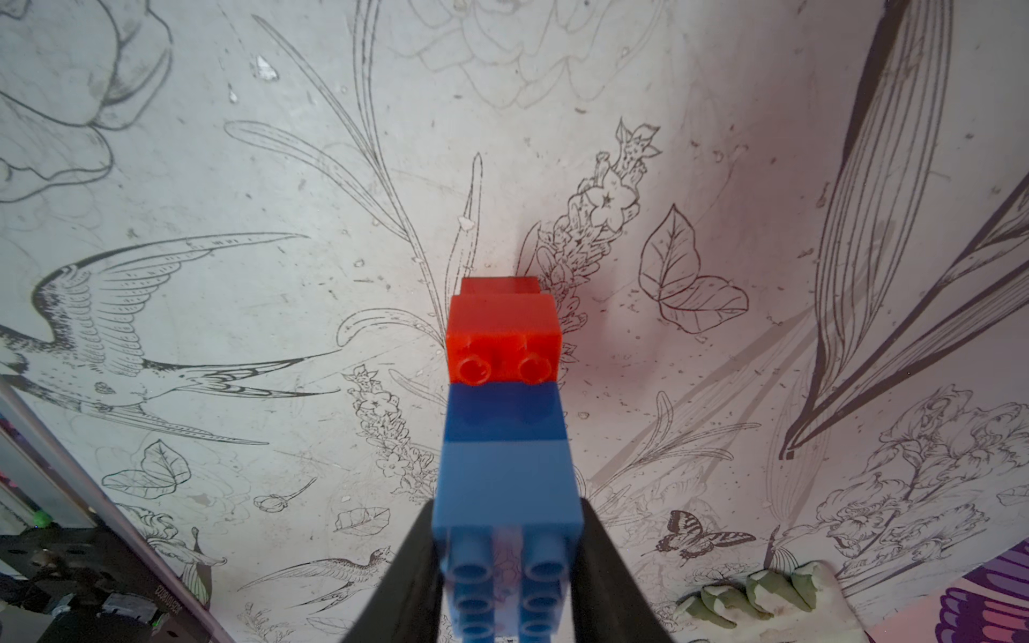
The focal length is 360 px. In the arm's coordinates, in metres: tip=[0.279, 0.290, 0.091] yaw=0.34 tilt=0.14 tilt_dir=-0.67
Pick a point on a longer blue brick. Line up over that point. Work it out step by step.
Longer blue brick: at (506, 479)
Where the gripper would land: (507, 521)
Error right in the image ≈ 0.000 m
Error up in the image ≈ 0.018 m
Image right, in the arm's axes = (cos(yaw), sin(yaw)) = (cos(0.34), sin(0.34)) = (0.943, 0.333)
Image up, in the arm's axes = (-sin(yaw), cos(yaw)) = (-0.333, 0.943)
Move = error right · image right + error up · image up = 0.000 · (0.943, 0.333) + 0.018 · (-0.333, 0.943) = (-0.006, 0.017) m
New position = tip + move = (0.279, 0.290) + (-0.006, 0.017) = (0.273, 0.307) m
Distance to move = √((-0.006)² + 0.017²) = 0.018 m
Lined up before moving (within 0.02 m)? 0.018 < 0.02, so yes
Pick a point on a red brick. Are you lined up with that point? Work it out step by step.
Red brick: at (504, 334)
Where the gripper would land: (507, 521)
Error right in the image ≈ 0.001 m
Error up in the image ≈ 0.035 m
Image right, in the arm's axes = (cos(yaw), sin(yaw)) = (cos(0.34), sin(0.34)) = (0.943, 0.333)
Image up, in the arm's axes = (-sin(yaw), cos(yaw)) = (-0.333, 0.943)
Move = error right · image right + error up · image up = 0.001 · (0.943, 0.333) + 0.035 · (-0.333, 0.943) = (-0.011, 0.033) m
New position = tip + move = (0.279, 0.290) + (-0.011, 0.033) = (0.268, 0.323) m
Distance to move = √((-0.011)² + 0.033²) = 0.035 m
Lined up (within 0.02 m)? 0.035 ≥ 0.02, so no
